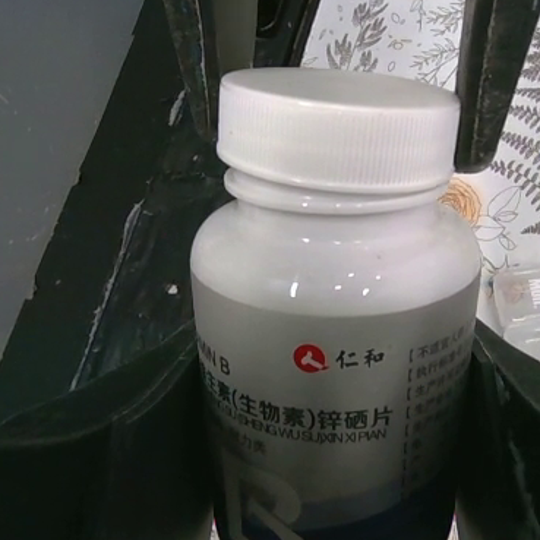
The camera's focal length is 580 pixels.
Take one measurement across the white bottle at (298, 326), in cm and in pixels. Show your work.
Physical size: about 4.6 cm
Endpoints: (196, 326), (473, 326)
Size in the image = 473 - 196 = 277 px
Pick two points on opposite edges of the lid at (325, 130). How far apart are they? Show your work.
Physical size: about 3.6 cm
Endpoints: (219, 123), (456, 139)
Size in the image = sqrt((456 - 219)^2 + (139 - 123)^2) = 238 px
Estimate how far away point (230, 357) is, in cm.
8.9
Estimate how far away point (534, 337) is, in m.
0.275
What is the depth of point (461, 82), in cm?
9.0
